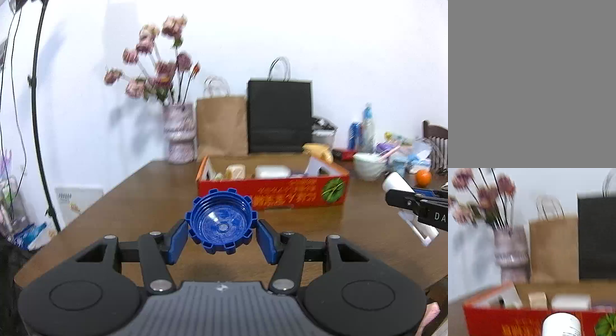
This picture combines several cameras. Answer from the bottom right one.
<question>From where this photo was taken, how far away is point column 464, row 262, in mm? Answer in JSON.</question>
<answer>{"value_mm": 1135}</answer>
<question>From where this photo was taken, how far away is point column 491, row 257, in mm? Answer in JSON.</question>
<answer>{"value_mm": 1063}</answer>
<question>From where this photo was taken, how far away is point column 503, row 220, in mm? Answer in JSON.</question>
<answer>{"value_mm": 962}</answer>
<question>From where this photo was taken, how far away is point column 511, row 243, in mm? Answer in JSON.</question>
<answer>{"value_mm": 874}</answer>
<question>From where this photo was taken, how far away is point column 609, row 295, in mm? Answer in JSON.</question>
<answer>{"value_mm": 544}</answer>
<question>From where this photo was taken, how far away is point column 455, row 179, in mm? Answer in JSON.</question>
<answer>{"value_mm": 870}</answer>
